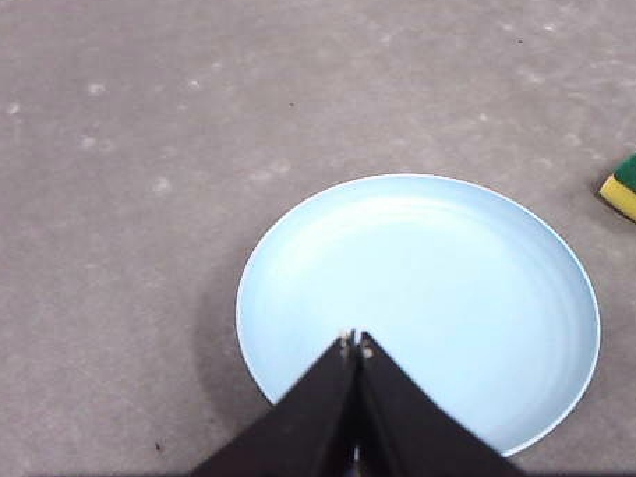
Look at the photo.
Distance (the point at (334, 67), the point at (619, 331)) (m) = 0.328
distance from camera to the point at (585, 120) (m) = 0.496
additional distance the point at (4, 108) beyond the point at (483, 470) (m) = 0.457
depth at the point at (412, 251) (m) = 0.402
